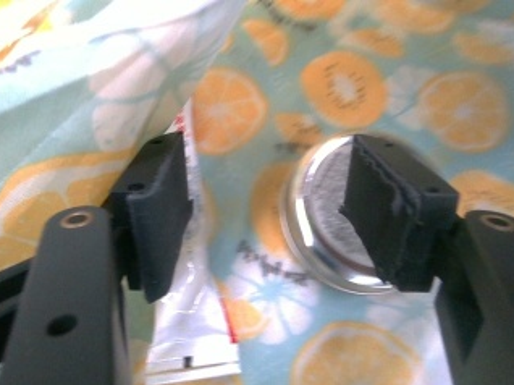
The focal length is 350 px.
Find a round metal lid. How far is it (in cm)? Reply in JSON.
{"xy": [325, 245], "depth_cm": 13.6}
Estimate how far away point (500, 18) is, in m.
0.200
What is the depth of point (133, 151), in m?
0.101
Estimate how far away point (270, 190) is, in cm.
16.5
